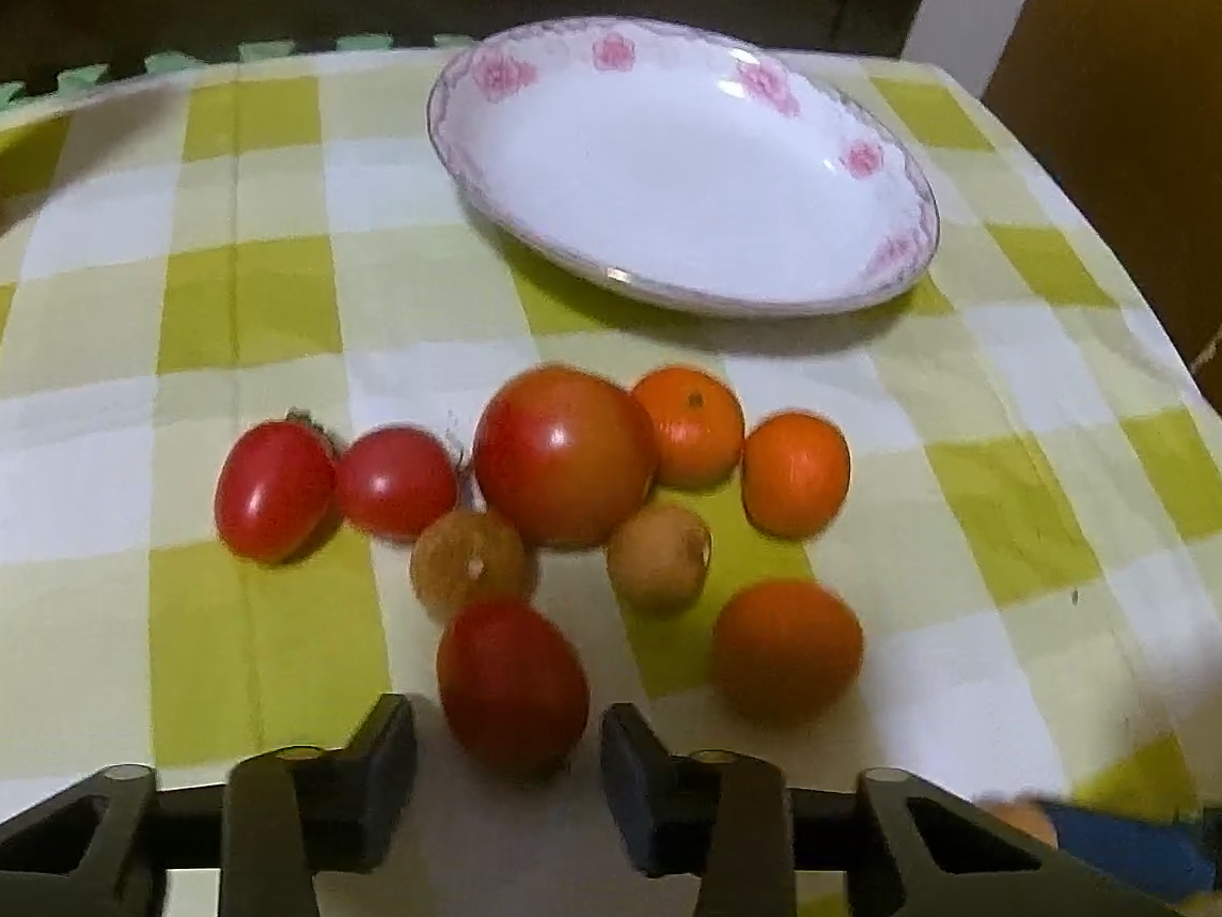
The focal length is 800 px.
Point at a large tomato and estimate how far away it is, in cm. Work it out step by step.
Position in the image: (563, 455)
Edge pixels: (499, 391), (629, 518)
Size in pixels = √((629 - 499)² + (518 - 391)²) = 182 px
True size ≈ 4.1 cm
Depth = focal length × true size / size in pixels = 800 × 4.1 / 182 = 18.0 cm
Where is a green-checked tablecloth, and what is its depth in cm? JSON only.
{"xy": [33, 479], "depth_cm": 18.8}
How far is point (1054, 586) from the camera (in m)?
0.206
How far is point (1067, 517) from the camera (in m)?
0.220
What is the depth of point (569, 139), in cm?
27.6
